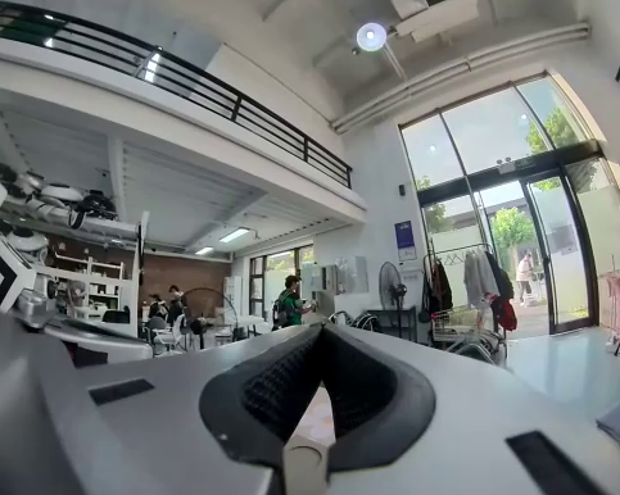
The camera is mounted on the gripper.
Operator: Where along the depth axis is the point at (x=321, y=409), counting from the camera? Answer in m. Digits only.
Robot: 0.52
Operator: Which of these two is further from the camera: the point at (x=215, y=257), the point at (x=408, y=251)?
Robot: point at (x=215, y=257)
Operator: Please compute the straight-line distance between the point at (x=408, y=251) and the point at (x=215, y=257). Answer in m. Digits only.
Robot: 4.56
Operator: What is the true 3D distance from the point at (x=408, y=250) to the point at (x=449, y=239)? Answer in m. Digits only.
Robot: 0.59
